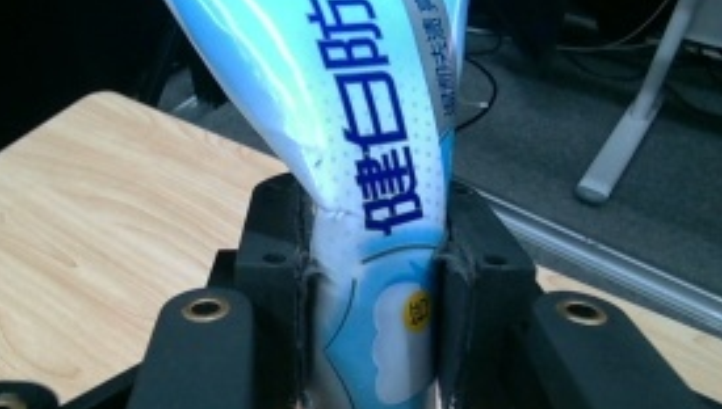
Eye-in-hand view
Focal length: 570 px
**Question:** How far away does the toothpaste tube at 376,281 sit from the point where this was shot?
**Answer:** The depth is 8.4 cm.

**Question:** How far away does the spot at pixel 536,368 sit from the point where this was shot?
**Answer:** The depth is 7.3 cm.

**Question:** How far away does the spot at pixel 51,192 sit from the point where this was shot?
**Answer:** The depth is 47.1 cm.

**Question:** How far away does the spot at pixel 544,64 sit from the point where this was shot?
**Answer:** The depth is 170.9 cm.

**Question:** How far away does the spot at pixel 3,224 sit from the point where this was shot?
**Answer:** The depth is 44.5 cm.

